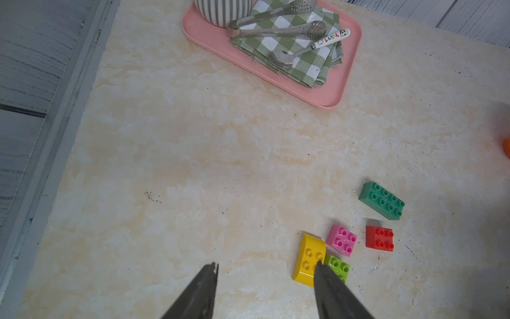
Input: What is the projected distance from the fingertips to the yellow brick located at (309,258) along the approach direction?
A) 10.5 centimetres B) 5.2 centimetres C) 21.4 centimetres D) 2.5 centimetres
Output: A
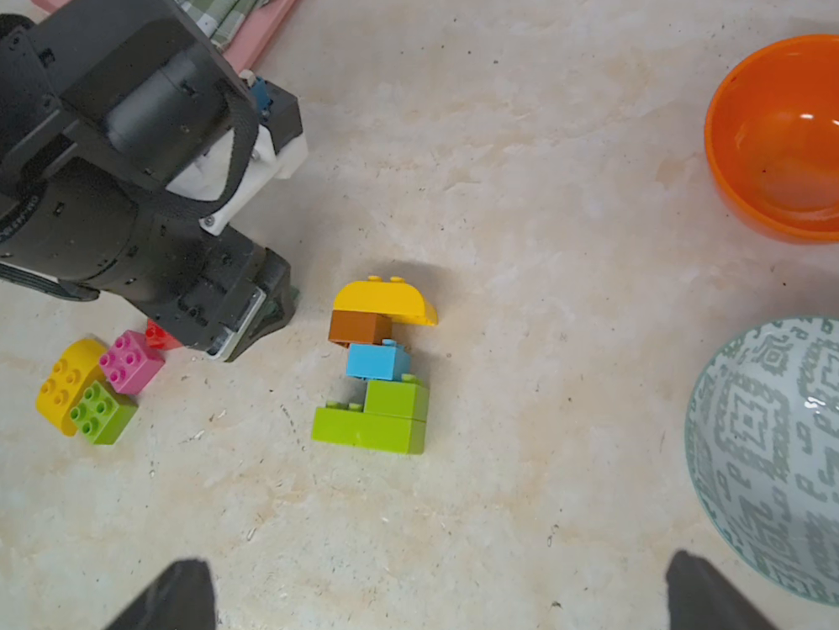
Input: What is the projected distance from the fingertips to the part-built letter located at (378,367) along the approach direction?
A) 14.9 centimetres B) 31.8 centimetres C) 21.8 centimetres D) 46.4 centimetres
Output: C
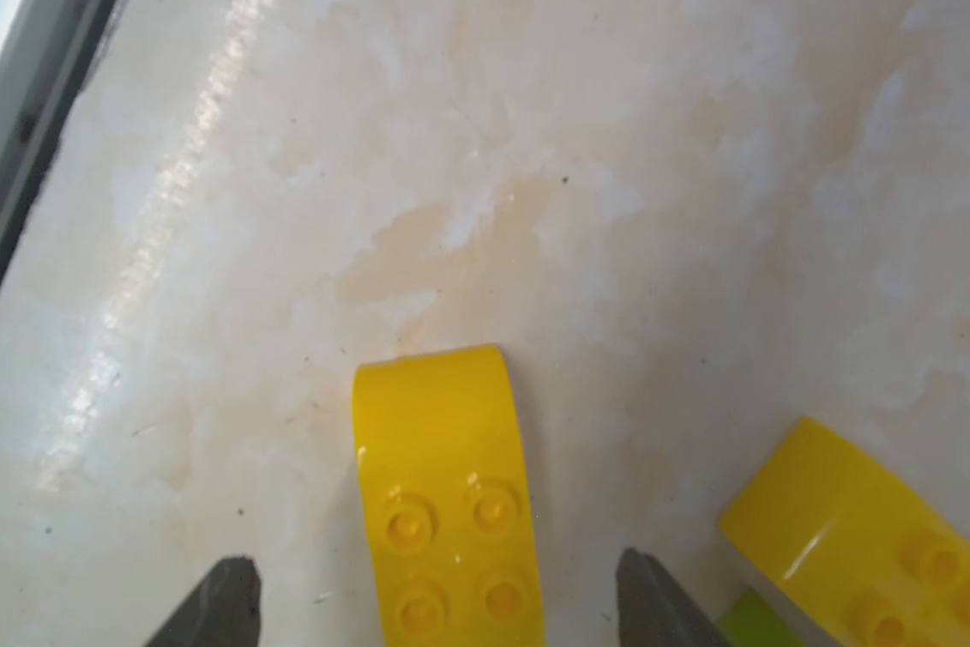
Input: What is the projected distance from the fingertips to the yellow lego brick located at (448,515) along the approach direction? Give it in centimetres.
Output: 1.1 centimetres
